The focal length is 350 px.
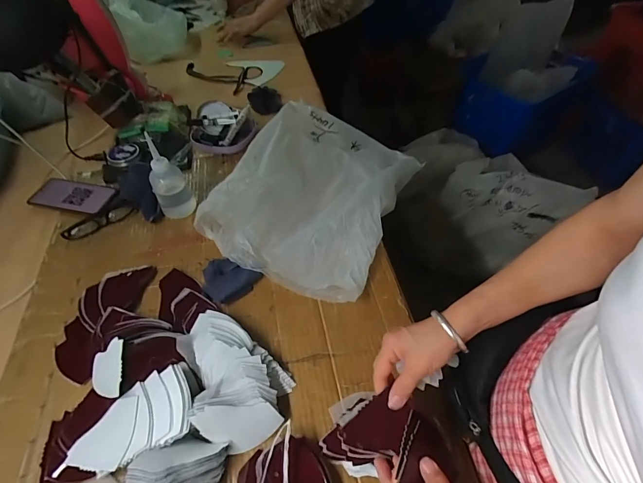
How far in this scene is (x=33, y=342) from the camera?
53.0 cm

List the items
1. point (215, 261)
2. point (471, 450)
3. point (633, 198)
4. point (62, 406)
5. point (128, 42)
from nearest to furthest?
point (633, 198) → point (471, 450) → point (62, 406) → point (215, 261) → point (128, 42)

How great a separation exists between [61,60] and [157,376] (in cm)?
65.5

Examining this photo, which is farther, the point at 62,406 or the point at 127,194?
the point at 127,194

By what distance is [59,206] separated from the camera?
693 mm

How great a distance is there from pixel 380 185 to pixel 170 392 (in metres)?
0.510

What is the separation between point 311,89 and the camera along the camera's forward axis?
104.4 cm

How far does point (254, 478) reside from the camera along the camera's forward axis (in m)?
0.409

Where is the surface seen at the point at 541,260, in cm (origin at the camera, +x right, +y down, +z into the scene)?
(23.5, 2.1, 37.2)

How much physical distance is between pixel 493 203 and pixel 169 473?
1.353 metres

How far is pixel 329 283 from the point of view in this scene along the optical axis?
0.572 metres

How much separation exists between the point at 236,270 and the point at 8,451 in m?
0.365

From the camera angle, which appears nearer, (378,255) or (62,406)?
(62,406)

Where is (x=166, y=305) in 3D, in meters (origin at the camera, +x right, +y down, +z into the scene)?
(-0.247, 0.101, 0.551)

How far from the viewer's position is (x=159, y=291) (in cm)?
57.6

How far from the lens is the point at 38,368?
0.505 m

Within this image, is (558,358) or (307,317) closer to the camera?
(558,358)

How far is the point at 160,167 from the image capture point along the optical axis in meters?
0.613

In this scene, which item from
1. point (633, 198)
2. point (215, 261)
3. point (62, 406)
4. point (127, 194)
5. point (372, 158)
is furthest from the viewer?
point (372, 158)

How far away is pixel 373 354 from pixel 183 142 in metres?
0.660

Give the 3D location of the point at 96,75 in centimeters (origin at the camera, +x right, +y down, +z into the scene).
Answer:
(-48.9, -35.9, 75.3)

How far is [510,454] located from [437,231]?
4.235 ft

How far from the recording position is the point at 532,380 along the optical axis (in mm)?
344
